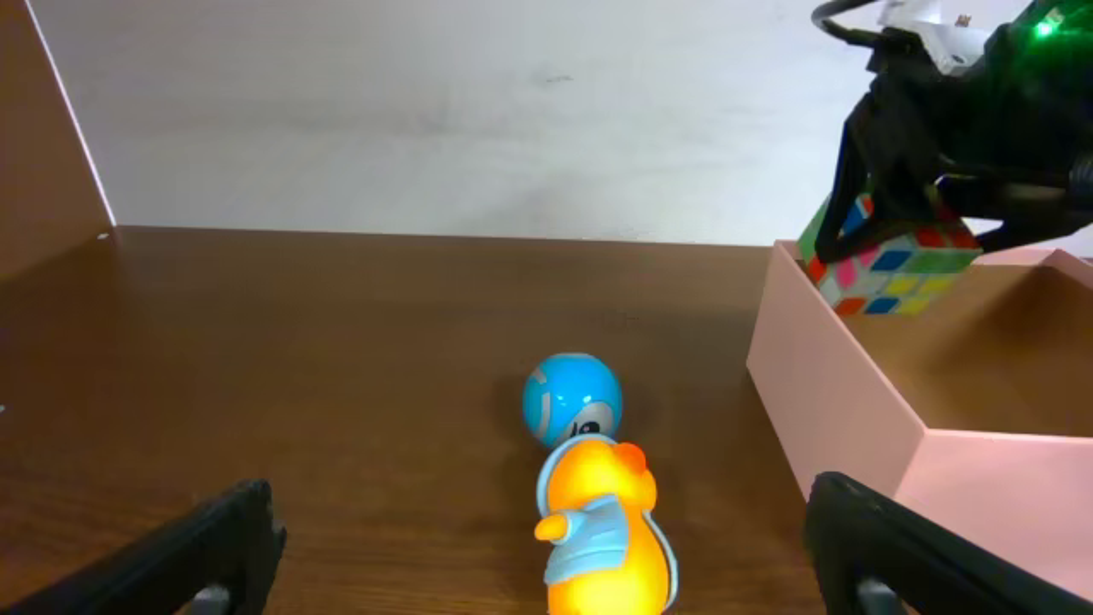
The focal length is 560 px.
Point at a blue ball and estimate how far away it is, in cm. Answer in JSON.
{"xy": [571, 390], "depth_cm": 31.4}
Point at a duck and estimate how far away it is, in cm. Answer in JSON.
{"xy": [612, 569], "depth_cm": 22.2}
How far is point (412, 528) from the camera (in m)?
0.29
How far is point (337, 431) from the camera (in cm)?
35.9
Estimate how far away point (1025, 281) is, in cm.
36.7
